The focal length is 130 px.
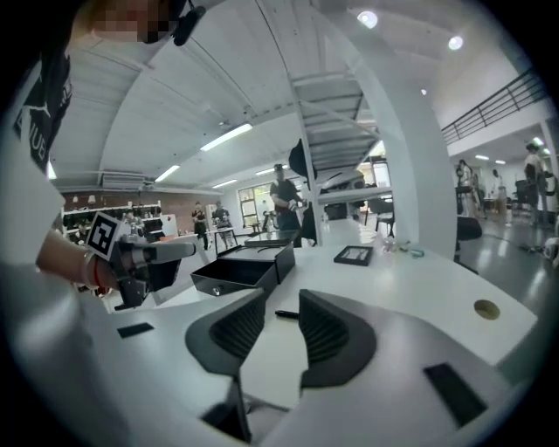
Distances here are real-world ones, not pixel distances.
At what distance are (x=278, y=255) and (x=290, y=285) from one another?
8.8cm

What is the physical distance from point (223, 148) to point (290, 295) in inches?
152.64

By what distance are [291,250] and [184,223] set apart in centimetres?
541.3

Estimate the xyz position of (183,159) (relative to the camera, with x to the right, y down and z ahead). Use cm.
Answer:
(-256.9, -170.0, 276.6)

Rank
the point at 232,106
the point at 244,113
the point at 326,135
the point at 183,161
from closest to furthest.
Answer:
the point at 326,135 < the point at 232,106 < the point at 244,113 < the point at 183,161

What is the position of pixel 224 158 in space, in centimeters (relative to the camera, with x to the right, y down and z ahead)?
(-175.6, -202.8, 362.0)

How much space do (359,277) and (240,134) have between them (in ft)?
11.26

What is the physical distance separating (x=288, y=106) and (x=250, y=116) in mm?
762

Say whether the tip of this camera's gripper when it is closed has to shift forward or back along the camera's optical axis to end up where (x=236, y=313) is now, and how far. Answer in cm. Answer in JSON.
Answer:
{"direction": "back", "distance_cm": 4.0}

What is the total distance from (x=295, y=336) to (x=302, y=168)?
820mm

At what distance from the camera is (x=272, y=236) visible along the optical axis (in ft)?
5.83

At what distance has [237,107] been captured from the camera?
179.3 cm

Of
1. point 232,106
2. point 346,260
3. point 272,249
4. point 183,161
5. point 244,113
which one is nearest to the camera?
point 346,260

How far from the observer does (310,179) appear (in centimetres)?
72.8

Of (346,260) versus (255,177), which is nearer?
(346,260)

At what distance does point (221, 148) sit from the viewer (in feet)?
9.96

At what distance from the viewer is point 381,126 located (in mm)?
499

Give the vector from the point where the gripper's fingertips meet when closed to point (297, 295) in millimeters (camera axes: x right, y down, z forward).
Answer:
(44, 117, 180)

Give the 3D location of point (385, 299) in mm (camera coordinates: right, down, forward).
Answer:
(213, 156, 205)

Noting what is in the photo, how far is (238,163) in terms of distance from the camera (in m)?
4.20

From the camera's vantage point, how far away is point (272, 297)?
293mm

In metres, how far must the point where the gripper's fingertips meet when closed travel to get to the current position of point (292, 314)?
0.16

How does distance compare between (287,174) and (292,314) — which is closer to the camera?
(292,314)

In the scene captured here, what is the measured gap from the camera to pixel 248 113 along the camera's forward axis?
6.614ft

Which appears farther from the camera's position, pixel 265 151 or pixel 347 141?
pixel 265 151

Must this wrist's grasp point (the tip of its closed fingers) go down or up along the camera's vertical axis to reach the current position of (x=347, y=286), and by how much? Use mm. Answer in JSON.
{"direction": "down", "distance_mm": 101}

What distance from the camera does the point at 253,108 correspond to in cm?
190.3
